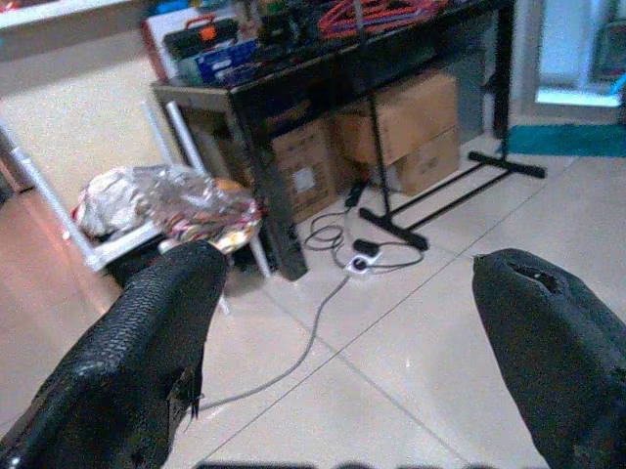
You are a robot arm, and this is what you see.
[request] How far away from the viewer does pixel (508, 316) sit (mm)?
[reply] ~85 millimeters
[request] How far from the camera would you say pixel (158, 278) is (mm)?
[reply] ~75 millimeters
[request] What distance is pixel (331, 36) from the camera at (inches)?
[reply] ~47.8 inches
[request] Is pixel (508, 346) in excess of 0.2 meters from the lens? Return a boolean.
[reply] false
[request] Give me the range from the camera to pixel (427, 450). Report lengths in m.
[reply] ~0.856 meters
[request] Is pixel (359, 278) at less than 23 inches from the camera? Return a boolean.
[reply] false
